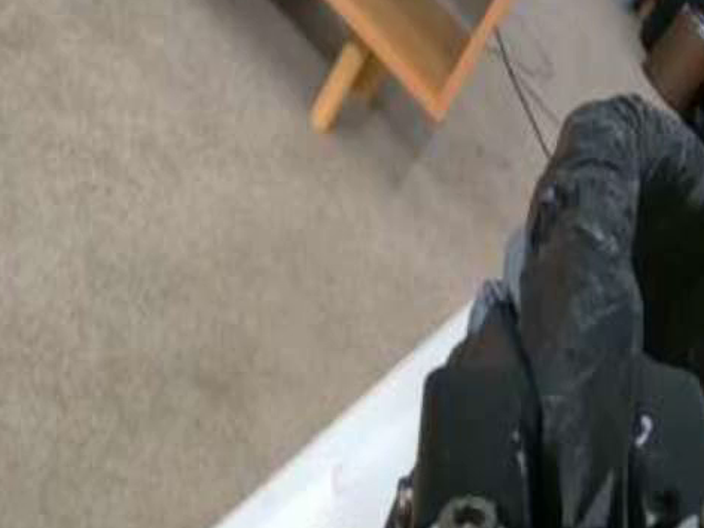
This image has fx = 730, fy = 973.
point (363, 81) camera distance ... 131.0 cm
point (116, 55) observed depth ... 100.6 cm
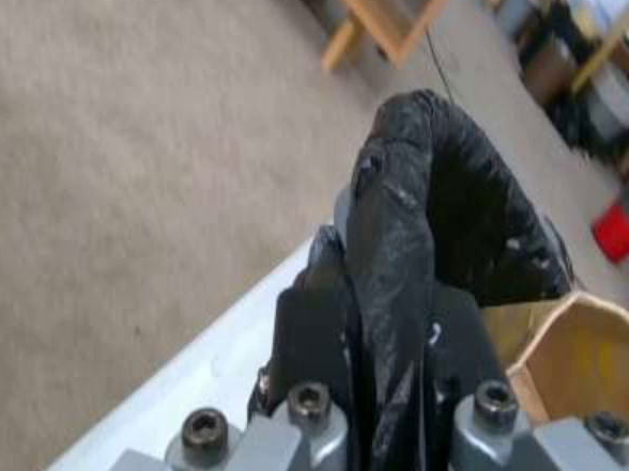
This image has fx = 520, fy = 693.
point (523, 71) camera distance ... 322.4 cm
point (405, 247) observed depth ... 9.5 cm
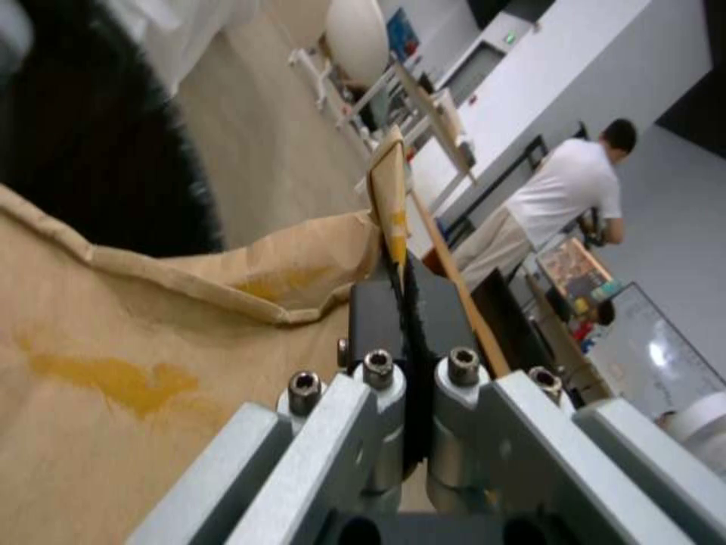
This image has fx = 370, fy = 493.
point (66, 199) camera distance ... 24.4 cm
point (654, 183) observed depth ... 429.5 cm
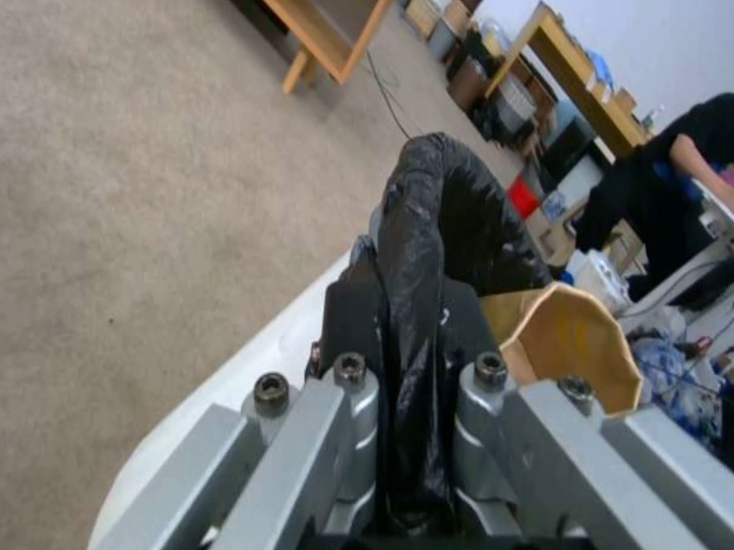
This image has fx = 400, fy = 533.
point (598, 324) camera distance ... 22.5 cm
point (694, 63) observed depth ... 347.5 cm
